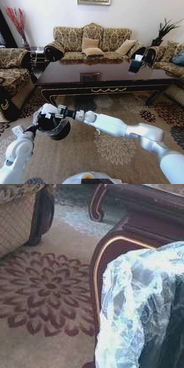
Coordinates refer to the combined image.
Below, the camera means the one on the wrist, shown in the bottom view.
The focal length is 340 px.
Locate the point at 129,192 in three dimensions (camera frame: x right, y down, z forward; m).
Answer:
(0.061, -0.134, 0.557)

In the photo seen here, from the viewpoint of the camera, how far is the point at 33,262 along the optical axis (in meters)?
1.369

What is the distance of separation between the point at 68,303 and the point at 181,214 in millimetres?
671

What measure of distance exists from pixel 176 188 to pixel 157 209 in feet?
0.221

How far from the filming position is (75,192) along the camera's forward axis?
2495mm

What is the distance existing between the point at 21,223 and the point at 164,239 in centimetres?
80.1

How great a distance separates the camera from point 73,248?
1.587 meters

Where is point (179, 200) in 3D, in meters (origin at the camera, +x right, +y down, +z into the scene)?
(0.136, -0.118, 0.543)

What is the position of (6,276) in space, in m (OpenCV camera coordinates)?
(-0.307, 0.001, 1.222)

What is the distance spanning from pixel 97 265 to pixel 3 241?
630 mm

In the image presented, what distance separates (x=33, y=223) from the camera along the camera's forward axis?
1396mm

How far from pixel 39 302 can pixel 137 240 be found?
0.583 meters

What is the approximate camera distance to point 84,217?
2046 millimetres

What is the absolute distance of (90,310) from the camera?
1148mm

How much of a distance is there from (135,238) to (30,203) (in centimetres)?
77.7

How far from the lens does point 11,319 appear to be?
3.298ft

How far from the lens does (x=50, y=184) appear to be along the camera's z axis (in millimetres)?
1383

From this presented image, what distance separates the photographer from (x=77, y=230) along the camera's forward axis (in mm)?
1812
